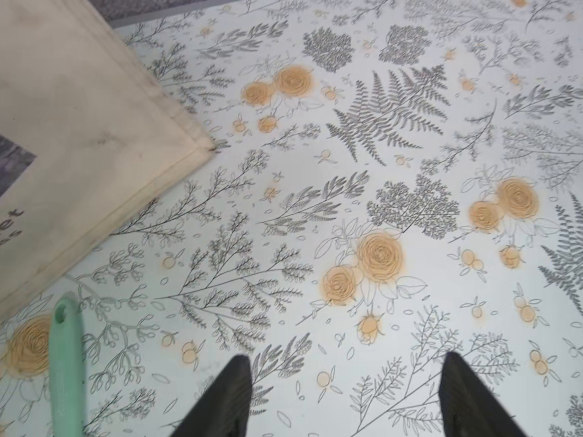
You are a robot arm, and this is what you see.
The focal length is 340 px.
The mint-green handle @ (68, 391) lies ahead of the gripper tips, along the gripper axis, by 8 centimetres.
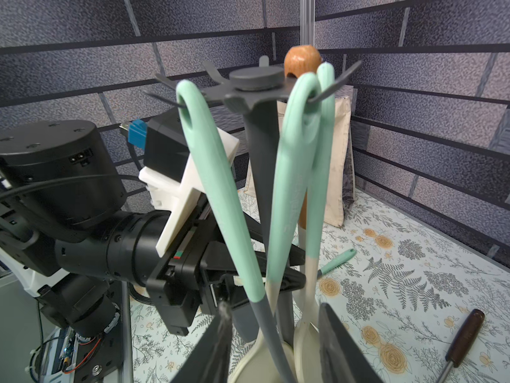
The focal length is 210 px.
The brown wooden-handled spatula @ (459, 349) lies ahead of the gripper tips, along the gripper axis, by 14 centimetres.
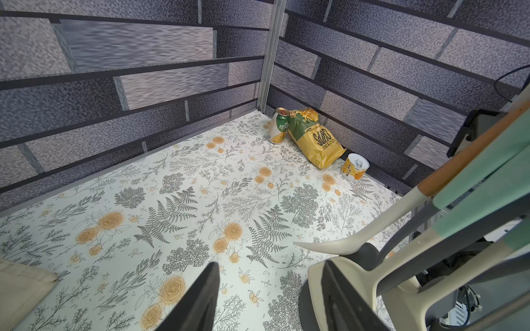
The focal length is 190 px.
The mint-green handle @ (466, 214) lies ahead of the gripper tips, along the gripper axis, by 5 centimetres.
